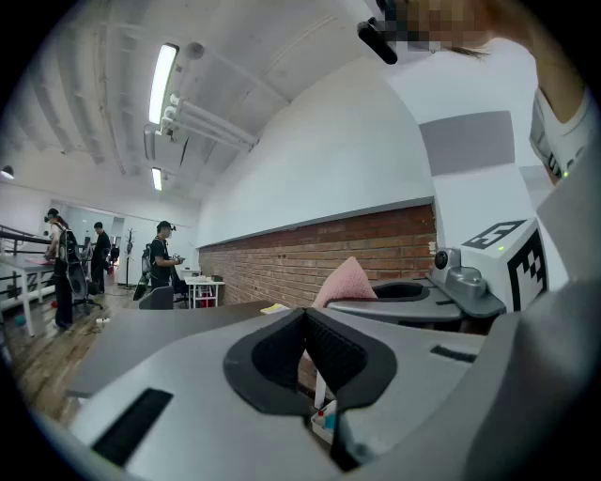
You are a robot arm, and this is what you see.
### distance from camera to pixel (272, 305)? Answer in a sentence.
Seen from the camera, pixel (272, 305) lies at a depth of 1.17 metres.

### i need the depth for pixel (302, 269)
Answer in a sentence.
The distance from the camera to pixel (302, 269) comes out to 1.08 metres.

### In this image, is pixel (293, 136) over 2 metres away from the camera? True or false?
False

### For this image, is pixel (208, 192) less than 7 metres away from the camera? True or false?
True

